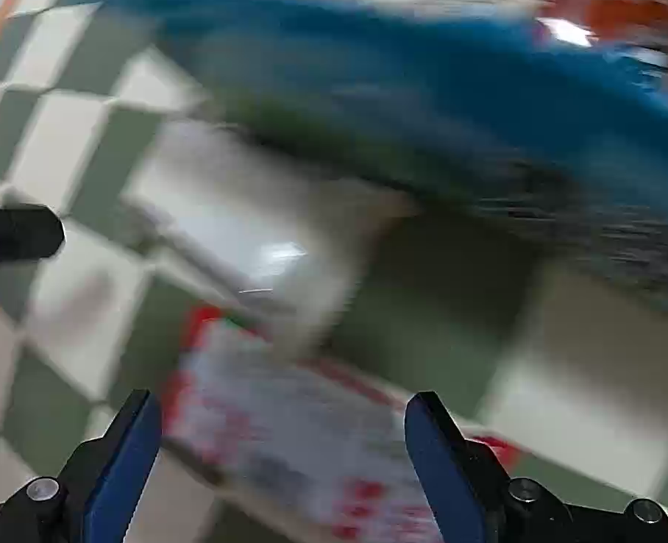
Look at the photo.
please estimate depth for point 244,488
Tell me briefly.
Roughly 16.9 centimetres.

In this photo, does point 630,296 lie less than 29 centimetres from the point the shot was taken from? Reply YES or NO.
YES.

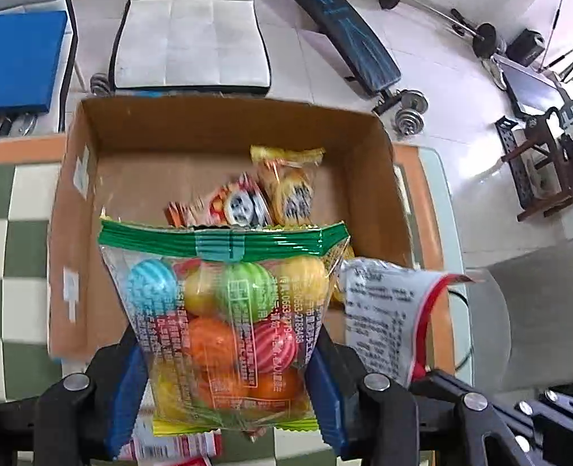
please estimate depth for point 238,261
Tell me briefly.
Roughly 9.1 centimetres.

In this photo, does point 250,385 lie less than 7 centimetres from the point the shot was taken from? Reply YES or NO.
NO.

